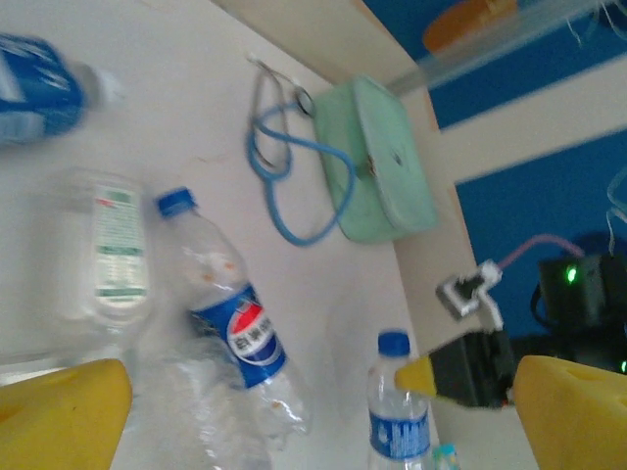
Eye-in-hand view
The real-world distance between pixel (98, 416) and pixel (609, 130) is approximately 78.6 cm.
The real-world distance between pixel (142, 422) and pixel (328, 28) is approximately 60.3 cm.
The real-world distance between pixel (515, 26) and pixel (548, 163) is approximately 25.2 cm.
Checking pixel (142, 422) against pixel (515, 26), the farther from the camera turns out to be pixel (515, 26).
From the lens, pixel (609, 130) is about 62.4 cm away.
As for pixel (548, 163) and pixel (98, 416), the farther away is pixel (548, 163).
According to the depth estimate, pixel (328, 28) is 62.3 cm from the camera.
